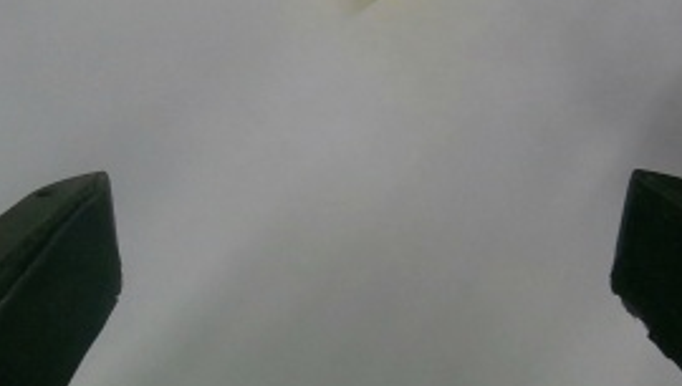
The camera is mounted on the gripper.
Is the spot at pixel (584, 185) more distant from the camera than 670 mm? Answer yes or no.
No

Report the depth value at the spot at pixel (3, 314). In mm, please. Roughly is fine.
62 mm

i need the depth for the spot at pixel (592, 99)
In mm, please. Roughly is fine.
298 mm

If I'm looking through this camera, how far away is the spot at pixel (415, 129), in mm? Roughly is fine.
253 mm

